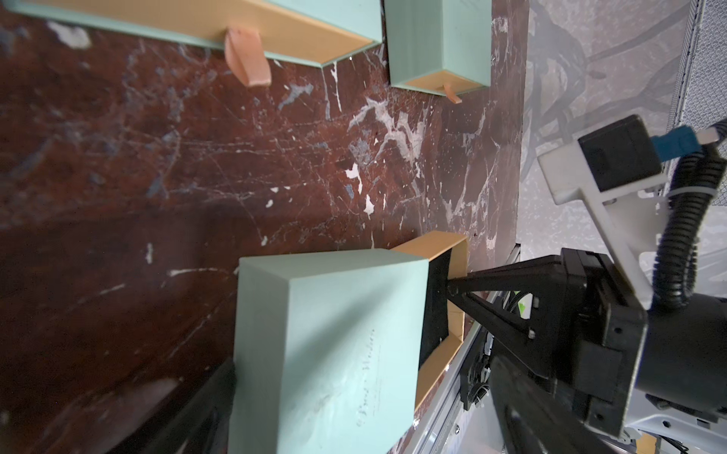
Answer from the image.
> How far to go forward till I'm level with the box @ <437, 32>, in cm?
10.4 cm
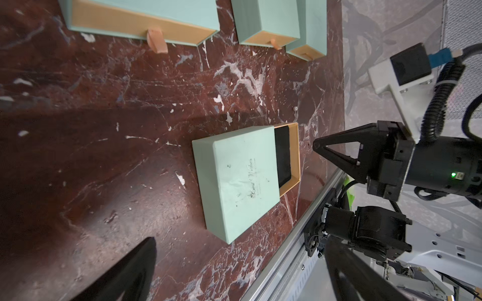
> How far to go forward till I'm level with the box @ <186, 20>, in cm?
8.1 cm
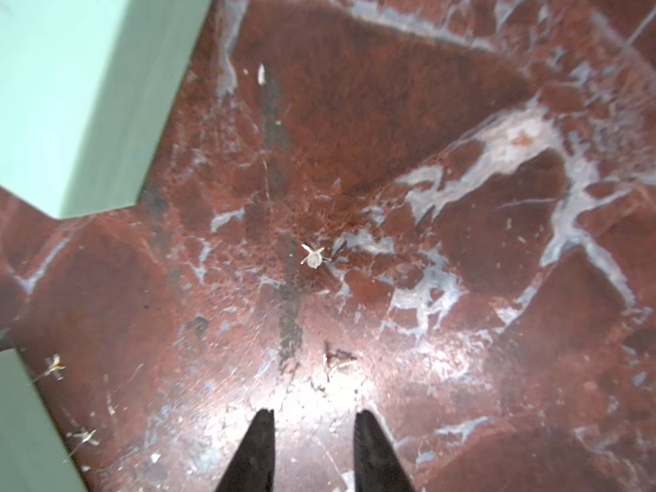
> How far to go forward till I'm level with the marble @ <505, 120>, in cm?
5.0 cm
